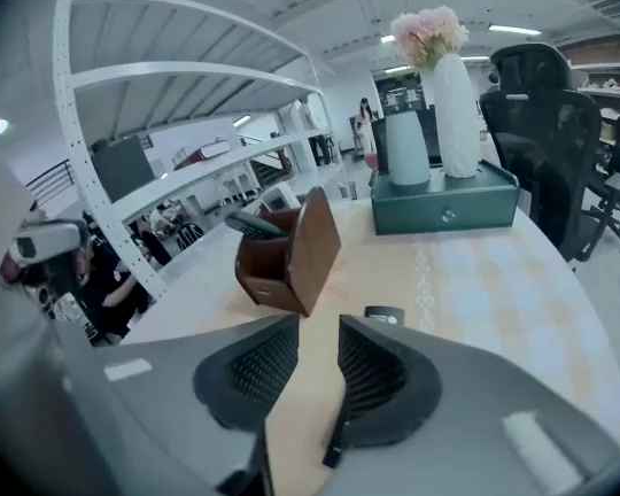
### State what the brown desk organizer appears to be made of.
The brown organizer appears to be made of wood.

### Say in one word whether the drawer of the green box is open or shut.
Shut

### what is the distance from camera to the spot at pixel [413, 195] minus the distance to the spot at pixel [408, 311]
60 millimeters

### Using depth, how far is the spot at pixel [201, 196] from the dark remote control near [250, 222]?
4809 millimeters

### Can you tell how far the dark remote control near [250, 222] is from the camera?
215 millimeters

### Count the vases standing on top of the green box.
two vases

